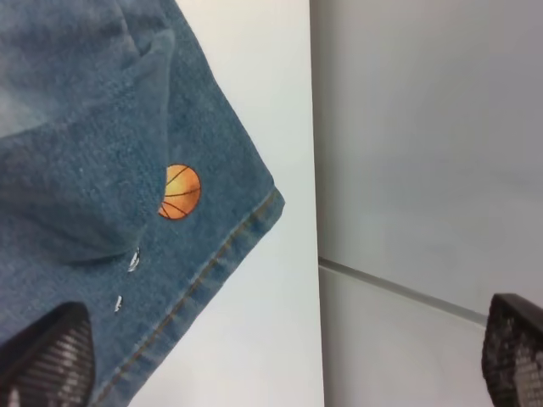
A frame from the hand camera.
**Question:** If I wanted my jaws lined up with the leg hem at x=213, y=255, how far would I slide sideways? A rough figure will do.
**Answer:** 3 cm left.

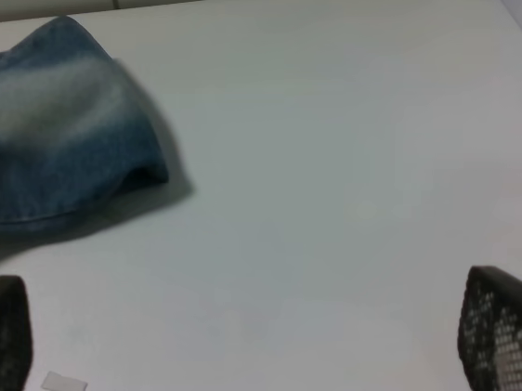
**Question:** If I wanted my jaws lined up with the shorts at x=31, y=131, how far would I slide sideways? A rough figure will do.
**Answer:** 17 cm left.

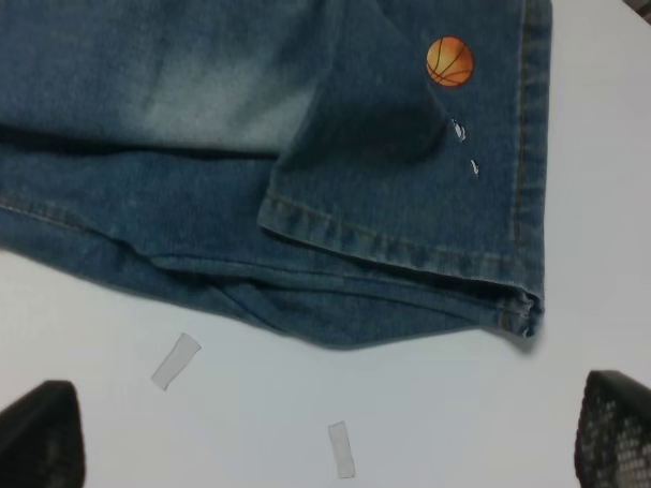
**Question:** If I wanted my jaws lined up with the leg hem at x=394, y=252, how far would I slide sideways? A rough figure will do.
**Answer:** 4 cm right.

